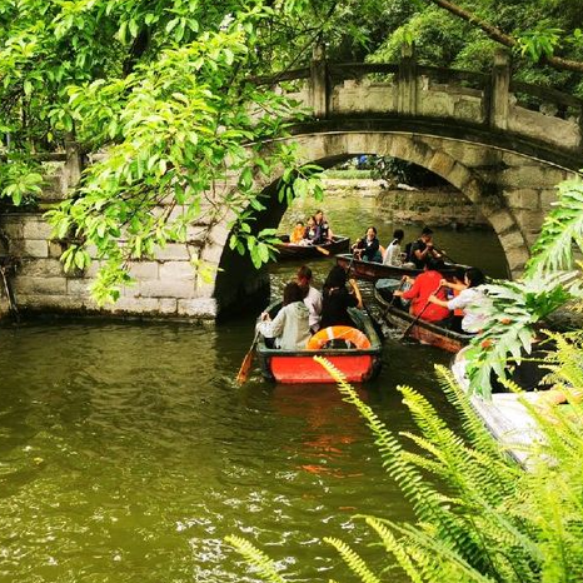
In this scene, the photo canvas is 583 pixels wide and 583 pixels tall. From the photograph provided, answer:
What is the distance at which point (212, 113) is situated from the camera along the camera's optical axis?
16.4 ft

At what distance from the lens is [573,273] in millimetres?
2962

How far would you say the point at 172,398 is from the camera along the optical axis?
9.02 metres

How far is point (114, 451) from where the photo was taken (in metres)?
7.56

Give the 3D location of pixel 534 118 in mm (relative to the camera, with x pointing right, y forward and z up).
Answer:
(3546, 10103, 2524)

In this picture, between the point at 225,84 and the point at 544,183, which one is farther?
the point at 544,183

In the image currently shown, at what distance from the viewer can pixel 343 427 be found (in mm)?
8096

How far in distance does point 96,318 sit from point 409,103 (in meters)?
6.31

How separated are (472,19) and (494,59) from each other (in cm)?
157

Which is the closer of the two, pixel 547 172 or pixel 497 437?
pixel 497 437

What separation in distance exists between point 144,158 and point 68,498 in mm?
3700

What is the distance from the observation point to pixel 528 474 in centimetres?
185

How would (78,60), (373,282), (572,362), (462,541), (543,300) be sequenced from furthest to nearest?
(373,282) → (78,60) → (543,300) → (572,362) → (462,541)

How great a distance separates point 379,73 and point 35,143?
18.2 feet

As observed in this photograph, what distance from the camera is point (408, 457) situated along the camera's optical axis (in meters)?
1.96

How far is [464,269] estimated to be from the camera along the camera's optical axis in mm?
13512

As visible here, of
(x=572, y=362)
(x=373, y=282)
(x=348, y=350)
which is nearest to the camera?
(x=572, y=362)

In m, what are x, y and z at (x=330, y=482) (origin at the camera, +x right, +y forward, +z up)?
(0.38, 6.84, -1.83)

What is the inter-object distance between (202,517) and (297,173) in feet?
10.1

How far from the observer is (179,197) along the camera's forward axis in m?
4.74

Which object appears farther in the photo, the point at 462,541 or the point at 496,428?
the point at 496,428

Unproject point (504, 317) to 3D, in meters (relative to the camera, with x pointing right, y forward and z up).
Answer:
(0.91, 3.00, -0.11)

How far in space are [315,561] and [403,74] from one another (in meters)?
7.54
